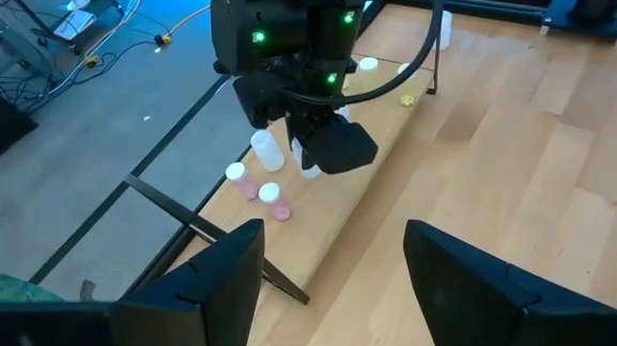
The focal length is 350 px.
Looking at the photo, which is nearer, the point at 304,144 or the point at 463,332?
the point at 463,332

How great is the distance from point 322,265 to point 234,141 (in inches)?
59.51

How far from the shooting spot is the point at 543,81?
0.555 meters

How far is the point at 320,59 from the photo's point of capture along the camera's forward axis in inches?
12.62

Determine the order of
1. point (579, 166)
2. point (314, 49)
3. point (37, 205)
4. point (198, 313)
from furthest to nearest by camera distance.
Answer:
1. point (37, 205)
2. point (579, 166)
3. point (314, 49)
4. point (198, 313)

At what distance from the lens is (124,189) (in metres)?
1.898

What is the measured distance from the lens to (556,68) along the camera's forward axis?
56.4 centimetres

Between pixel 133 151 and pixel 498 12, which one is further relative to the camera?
pixel 133 151

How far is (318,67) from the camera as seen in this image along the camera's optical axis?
326mm

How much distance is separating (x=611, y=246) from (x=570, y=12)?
0.413 meters

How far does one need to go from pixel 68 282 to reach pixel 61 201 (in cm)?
56.8

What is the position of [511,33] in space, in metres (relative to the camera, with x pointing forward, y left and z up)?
(0.629, -0.365, 0.251)

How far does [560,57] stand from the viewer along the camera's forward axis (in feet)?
1.884

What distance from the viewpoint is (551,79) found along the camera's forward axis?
0.554 metres

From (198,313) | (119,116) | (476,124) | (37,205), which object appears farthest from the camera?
(119,116)

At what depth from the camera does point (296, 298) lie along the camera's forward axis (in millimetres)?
431

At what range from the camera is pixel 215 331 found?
6.5 cm

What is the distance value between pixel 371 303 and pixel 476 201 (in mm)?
200

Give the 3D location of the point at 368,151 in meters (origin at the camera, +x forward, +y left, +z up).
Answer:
(0.339, -0.058, 0.021)

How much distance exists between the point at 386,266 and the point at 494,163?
0.217 metres

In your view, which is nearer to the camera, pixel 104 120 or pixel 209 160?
pixel 209 160

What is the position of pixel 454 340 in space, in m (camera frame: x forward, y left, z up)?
(0.078, -0.033, -0.038)

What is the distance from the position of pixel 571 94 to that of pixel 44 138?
2907mm
